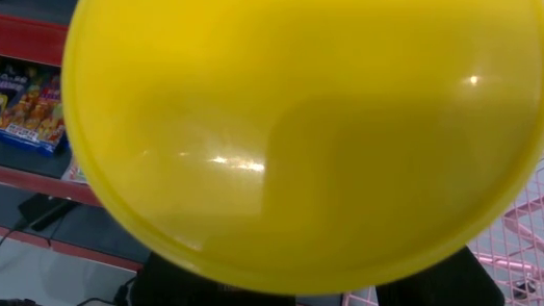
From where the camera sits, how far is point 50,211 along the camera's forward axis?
3.436ft

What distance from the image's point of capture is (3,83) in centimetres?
78.9

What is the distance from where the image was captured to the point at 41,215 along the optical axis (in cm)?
104.1

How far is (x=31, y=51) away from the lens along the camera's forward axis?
1.074ft

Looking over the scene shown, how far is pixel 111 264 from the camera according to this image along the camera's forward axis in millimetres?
1047

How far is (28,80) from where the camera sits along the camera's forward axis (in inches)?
30.61

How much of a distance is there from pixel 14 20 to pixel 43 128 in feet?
1.552

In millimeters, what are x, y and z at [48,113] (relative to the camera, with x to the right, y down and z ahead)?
(-482, -84, 732)

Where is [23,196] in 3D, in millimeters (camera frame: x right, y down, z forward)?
(-779, 135, 1070)

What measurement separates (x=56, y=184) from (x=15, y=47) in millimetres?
445

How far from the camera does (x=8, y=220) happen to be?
1039 millimetres

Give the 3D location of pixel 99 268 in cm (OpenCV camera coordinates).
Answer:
(-54.0, 35.9, 107.6)

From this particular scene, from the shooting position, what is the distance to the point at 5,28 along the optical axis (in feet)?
1.050

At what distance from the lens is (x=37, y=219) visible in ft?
3.400
